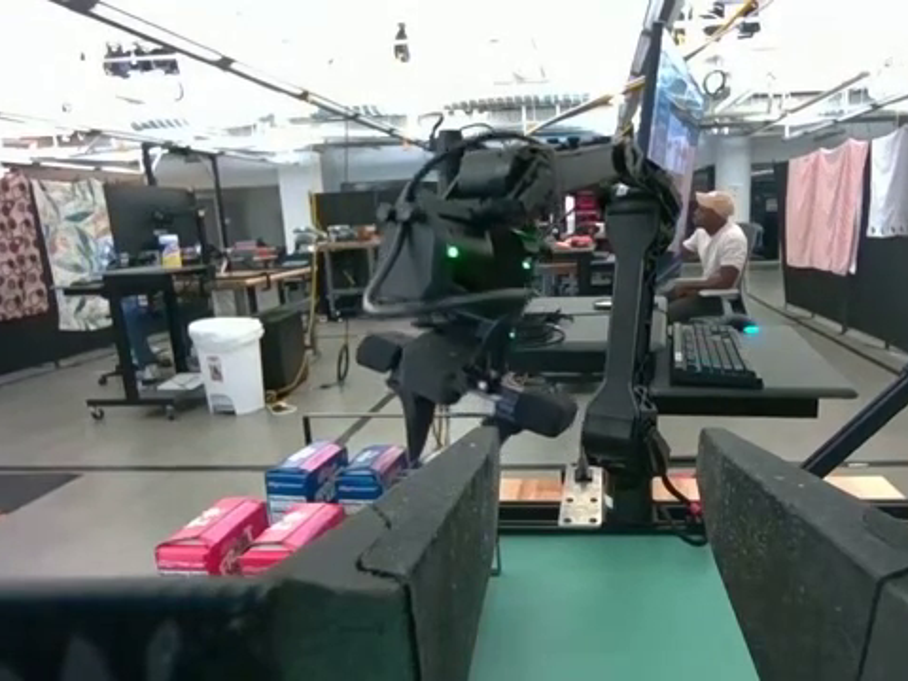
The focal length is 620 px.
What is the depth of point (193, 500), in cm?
275.1
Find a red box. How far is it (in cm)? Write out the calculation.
Position in the image: (309, 519)
Endpoints: (241, 563), (333, 504)
Size in the image = √((333 − 241)² + (563 − 504)²) = 109 px
True size ≈ 7.3 cm
Distance from the camera = focal length × true size ÷ size in the image = 620 × 7.3 ÷ 109 = 41.5 cm
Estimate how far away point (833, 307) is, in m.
5.704
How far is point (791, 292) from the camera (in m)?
6.447
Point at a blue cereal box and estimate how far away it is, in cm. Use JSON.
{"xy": [301, 481], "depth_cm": 52.2}
